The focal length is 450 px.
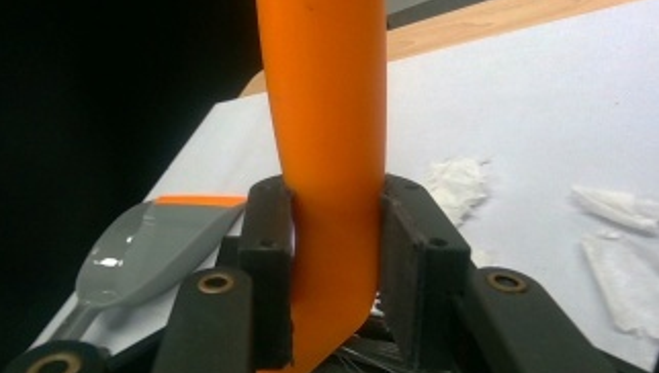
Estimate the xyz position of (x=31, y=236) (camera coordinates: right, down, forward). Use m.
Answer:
(-0.476, 0.080, 0.672)

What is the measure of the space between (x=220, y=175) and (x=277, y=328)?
1.370ft

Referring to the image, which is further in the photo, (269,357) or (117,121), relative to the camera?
(117,121)

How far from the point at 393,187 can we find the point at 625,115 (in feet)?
0.714

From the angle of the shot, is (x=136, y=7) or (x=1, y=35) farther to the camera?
(x=136, y=7)

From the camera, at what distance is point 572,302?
207 mm

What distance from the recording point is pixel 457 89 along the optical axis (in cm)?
35.4

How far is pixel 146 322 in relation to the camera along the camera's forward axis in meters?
0.372

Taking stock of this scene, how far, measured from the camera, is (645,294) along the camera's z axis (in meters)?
0.194

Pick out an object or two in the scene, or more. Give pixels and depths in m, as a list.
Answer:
- grey dustpan (148,244): 0.455 m
- orange handle (326,97): 0.085 m

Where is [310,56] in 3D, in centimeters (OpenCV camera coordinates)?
(-0.4, -2.4, 8.3)

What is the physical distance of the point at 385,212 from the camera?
9.5 centimetres

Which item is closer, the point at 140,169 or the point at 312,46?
the point at 312,46

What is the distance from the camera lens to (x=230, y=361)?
0.177 ft

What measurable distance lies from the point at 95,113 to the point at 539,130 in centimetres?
72.0

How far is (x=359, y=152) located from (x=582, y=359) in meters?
0.050

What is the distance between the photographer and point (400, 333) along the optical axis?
0.086m

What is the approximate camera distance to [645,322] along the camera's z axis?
187mm
